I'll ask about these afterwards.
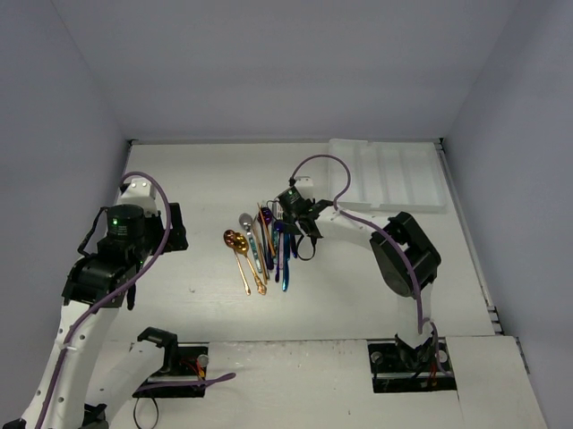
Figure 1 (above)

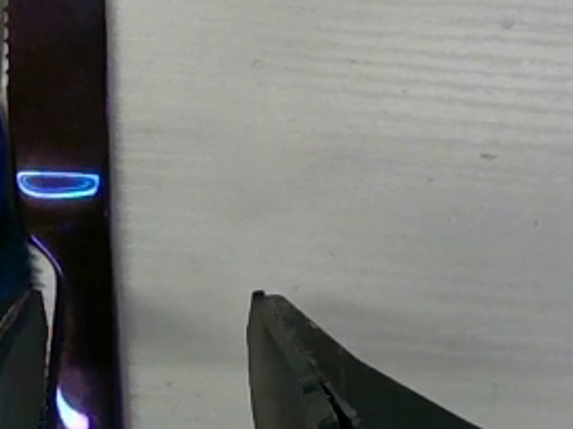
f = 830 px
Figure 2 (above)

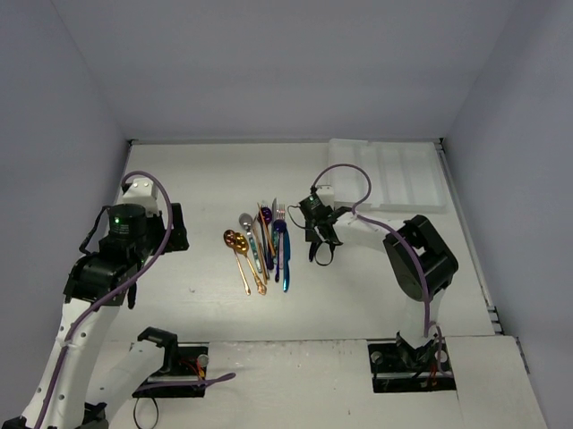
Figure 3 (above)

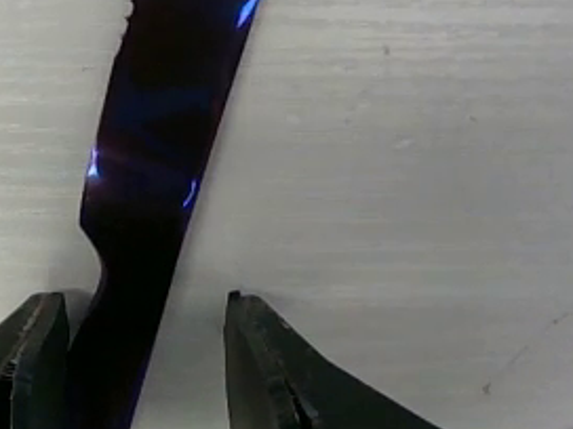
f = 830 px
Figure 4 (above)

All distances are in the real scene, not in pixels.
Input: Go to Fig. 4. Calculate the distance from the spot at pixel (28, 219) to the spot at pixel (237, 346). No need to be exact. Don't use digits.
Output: forty-three millimetres
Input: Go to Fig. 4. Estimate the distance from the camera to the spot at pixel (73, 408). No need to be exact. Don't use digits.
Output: one hundred fifty-one millimetres
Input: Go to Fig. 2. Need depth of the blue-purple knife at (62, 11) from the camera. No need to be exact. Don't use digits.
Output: one hundred fifty-four millimetres
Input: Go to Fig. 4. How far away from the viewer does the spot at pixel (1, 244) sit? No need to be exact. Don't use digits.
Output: one hundred forty-one millimetres
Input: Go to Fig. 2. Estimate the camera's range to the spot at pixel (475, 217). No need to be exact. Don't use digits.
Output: one hundred seventy-three millimetres
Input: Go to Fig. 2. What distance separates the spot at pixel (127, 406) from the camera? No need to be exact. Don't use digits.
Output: one hundred seventy-two millimetres
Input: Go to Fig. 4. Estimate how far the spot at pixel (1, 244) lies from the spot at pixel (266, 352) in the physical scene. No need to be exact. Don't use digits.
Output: fifty-seven millimetres
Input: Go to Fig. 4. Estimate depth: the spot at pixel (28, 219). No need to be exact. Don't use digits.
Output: one hundred forty-one millimetres
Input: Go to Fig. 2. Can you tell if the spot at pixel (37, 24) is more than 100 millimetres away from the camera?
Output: yes
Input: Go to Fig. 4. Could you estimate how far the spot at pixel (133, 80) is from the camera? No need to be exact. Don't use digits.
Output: one hundred thirty-eight millimetres
